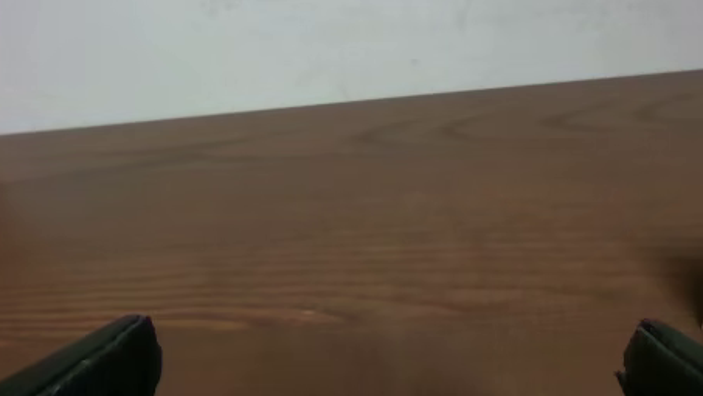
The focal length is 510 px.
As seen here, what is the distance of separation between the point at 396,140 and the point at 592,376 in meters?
0.31

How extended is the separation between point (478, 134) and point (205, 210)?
276 mm

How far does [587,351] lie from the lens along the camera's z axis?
11.09 inches

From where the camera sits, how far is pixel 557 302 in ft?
1.03

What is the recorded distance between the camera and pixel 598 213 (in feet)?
1.25

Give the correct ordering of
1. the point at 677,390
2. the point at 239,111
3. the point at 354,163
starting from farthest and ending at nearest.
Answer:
the point at 239,111
the point at 354,163
the point at 677,390

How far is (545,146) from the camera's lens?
0.47 metres

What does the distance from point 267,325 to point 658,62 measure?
20.90 inches

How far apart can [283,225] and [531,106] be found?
1.011 ft

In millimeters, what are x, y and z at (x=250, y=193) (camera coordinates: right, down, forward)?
(-93, -5, 478)

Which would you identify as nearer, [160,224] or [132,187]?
[160,224]

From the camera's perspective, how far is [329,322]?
33.1cm

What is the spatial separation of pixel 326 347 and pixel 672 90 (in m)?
0.48

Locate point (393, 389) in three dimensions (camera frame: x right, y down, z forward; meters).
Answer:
(0.024, 0.105, 0.284)

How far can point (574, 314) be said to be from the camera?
30.4cm

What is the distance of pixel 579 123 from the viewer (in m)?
0.50

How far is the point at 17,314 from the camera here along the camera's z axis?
38.4 centimetres

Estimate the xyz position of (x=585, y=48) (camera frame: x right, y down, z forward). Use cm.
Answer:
(27.3, -17.4, 55.9)

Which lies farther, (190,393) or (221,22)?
(221,22)

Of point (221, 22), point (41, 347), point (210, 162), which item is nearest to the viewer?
point (41, 347)

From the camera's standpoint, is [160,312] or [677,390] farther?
[160,312]

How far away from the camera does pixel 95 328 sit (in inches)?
14.48

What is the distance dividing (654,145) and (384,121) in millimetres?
274
